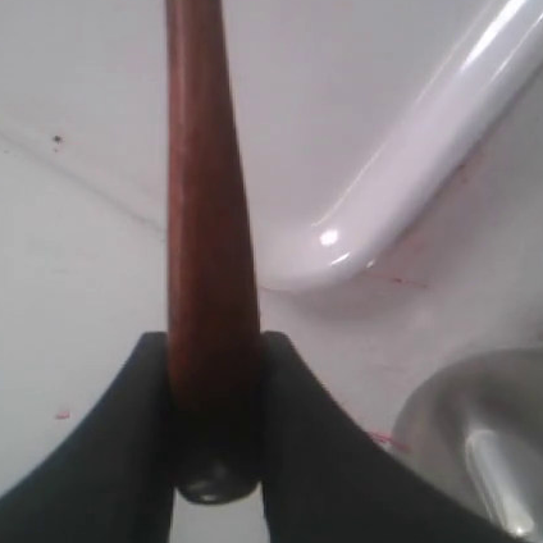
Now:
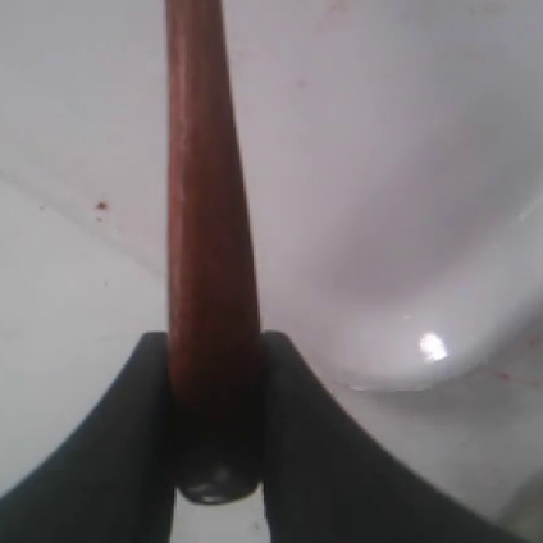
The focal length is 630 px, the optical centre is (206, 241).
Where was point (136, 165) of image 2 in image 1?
[86, 104]
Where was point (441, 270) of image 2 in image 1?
[334, 182]
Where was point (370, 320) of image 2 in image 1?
[283, 230]
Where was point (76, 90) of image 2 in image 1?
[36, 41]
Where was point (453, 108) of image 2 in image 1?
[332, 45]
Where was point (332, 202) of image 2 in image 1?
[245, 128]
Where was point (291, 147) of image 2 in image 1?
hidden
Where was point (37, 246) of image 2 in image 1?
[4, 180]
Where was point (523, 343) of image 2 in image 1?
[404, 243]
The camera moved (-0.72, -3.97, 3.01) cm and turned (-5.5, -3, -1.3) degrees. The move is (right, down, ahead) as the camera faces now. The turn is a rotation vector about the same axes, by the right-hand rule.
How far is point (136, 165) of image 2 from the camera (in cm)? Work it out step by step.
Same point in image 1: (86, 104)
Lens distortion: small
Without the rotation = (86, 104) rotated by (5.5, 3, 1.3) degrees = (121, 38)
Parallax in y = 38 − 165 = -127 px
Pixels from centre = 38 − 241 = -203 px
Depth = (focal length × move down − pixels from centre × move ahead) ÷ parallax = (630 × (-3.97) − (-203) × 3.01) ÷ (-127) = (-2501.1 − (-611.03)) ÷ (-127) = -1890.07 ÷ (-127) = 14.9 cm
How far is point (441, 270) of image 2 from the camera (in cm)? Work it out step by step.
Same point in image 1: (334, 182)
Lens distortion: small
Without the rotation = (334, 182) rotated by (5.5, 3, 1.3) degrees = (373, 123)
Parallax in y = 123 − 270 = -147 px
Pixels from centre = 123 − 241 = -118 px
Depth = (focal length × move down − pixels from centre × move ahead) ÷ parallax = (630 × (-3.97) − (-118) × 3.01) ÷ (-147) = (-2501.1 − (-355.18)) ÷ (-147) = -2145.92 ÷ (-147) = 14.6 cm
